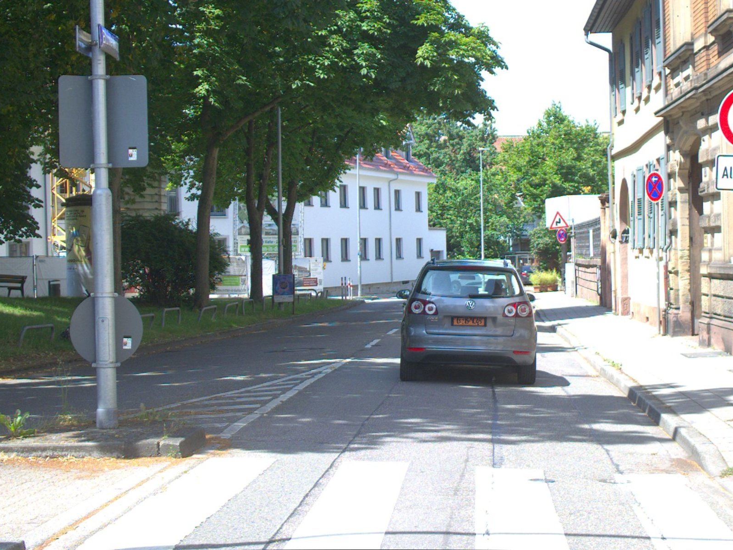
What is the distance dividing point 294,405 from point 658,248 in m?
20.7

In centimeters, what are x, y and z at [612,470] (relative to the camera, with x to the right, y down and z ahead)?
(192, 151, 1228)

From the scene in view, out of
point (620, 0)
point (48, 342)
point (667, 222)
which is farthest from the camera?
point (620, 0)

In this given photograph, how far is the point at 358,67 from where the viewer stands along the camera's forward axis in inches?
1636

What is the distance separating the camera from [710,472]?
12.3m

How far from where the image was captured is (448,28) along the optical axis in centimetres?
4256

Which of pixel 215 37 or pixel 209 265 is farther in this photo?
pixel 209 265

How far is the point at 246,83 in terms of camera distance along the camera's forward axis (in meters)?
42.4

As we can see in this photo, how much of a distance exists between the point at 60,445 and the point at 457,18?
3212 cm

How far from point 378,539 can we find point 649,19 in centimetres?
3069

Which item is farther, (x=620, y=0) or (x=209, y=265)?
(x=209, y=265)

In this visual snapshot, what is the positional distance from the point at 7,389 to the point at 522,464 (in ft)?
33.6

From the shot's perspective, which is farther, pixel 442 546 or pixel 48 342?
pixel 48 342

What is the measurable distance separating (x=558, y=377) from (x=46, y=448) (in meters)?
11.7

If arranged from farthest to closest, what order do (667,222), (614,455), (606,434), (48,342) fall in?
(667,222)
(48,342)
(606,434)
(614,455)

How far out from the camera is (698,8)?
27875mm

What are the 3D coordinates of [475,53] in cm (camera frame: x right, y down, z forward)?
(291, -589, 4199)

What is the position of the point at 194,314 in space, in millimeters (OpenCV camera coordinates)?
(-4610, 1047, 42118)

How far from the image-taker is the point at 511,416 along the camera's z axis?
1630cm

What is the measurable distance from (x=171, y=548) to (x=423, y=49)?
120 feet

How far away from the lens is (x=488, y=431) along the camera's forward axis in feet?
48.2

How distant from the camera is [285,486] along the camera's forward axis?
10819mm

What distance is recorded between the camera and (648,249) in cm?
3858
